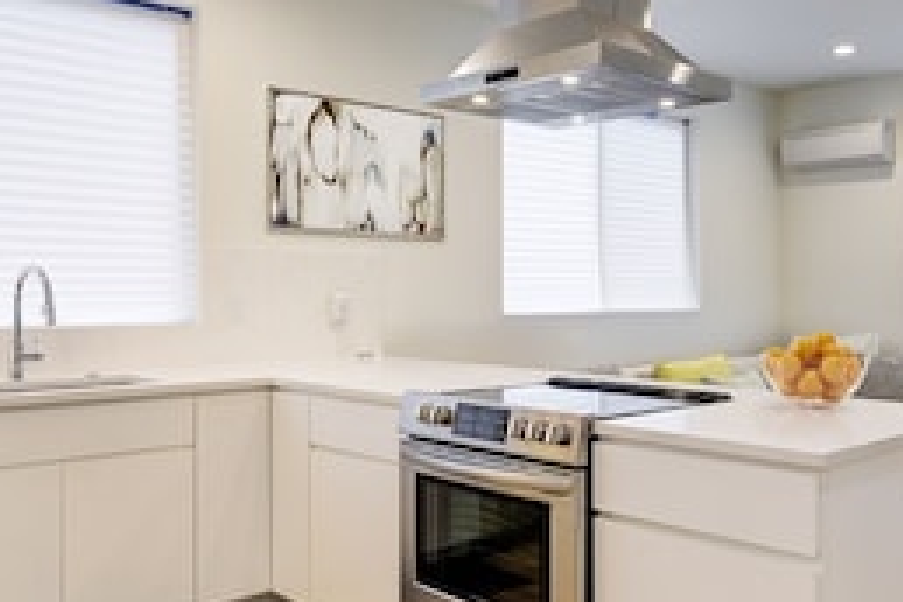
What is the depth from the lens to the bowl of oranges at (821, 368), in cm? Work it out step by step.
Opposite edges: (761, 368), (867, 368)
Real size parallel to the image plane ~ 28.0 cm
Size in pixels = 867 - 761 = 106 px
Focal length ~ 940 px
Distance from the camera = focal length * real size / size in pixels = 940 * 28.0 / 106 = 248.3 cm
